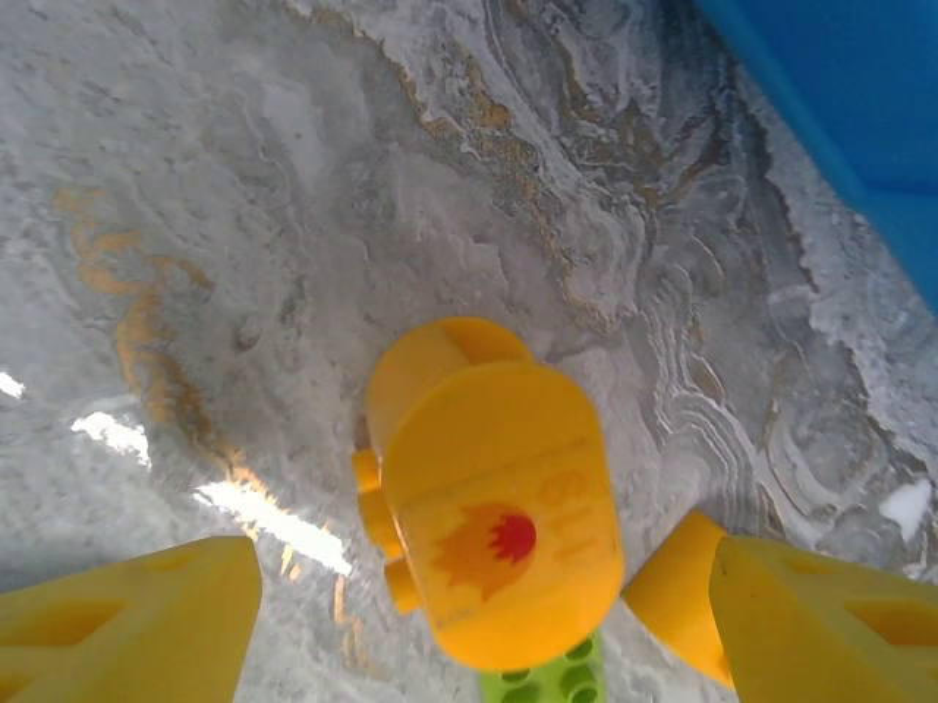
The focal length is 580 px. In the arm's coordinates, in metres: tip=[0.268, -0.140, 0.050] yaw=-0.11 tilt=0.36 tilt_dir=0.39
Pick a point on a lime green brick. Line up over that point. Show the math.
Lime green brick: at (550, 681)
Spot straight below the gripper: (475, 551)
Offset right in the image ~ 0.027 m
Offset up in the image ~ -0.058 m
Image right, in the arm's axes = (cos(yaw), sin(yaw)) = (cos(-0.11), sin(-0.11)) = (0.994, -0.110)
Image up, in the arm's axes = (-sin(yaw), cos(yaw)) = (0.110, 0.994)
Move = offset right * image right + offset up * image up = 0.027 * (0.994, -0.110) + (-0.058) * (0.110, 0.994) = (0.020, -0.061) m
Target = tip + move = (0.268, -0.140) + (0.020, -0.061) = (0.288, -0.201) m
Length of the move = sqrt(0.020**2 + (-0.061)**2) = 0.064 m
Lined up before moving (within 0.02 m)? 0.064 >= 0.02, so no
